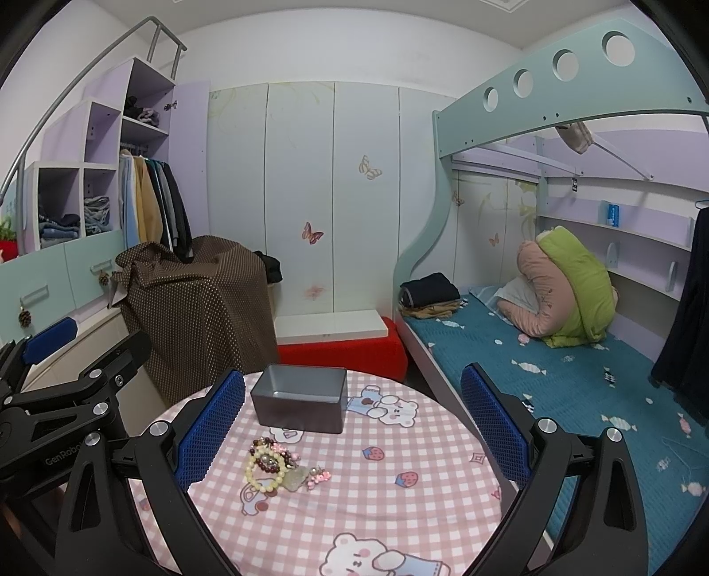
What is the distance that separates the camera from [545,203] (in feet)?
5.289

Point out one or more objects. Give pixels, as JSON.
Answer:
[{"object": "box", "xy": [300, 399]}]

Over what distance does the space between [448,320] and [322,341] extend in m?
0.713

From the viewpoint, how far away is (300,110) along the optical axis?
1352mm

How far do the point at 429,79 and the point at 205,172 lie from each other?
1.555 metres

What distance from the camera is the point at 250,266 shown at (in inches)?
45.09

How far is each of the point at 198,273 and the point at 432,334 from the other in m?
1.096

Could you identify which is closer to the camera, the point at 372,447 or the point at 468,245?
the point at 372,447

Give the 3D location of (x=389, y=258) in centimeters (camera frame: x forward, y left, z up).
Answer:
(169.6, -25.0, 22.8)

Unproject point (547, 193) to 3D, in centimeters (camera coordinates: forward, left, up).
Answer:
(158.4, -151.9, 77.7)

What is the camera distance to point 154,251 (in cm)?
102.8

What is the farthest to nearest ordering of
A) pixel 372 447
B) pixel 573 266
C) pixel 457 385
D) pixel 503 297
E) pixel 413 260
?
1. pixel 413 260
2. pixel 503 297
3. pixel 573 266
4. pixel 457 385
5. pixel 372 447

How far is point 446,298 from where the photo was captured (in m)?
1.506

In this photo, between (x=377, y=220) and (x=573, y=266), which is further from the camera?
(x=377, y=220)

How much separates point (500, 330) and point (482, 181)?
99.7 cm

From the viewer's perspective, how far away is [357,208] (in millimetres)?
1581

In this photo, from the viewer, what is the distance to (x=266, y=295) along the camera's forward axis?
127.0 cm

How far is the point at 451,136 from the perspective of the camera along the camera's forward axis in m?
1.278
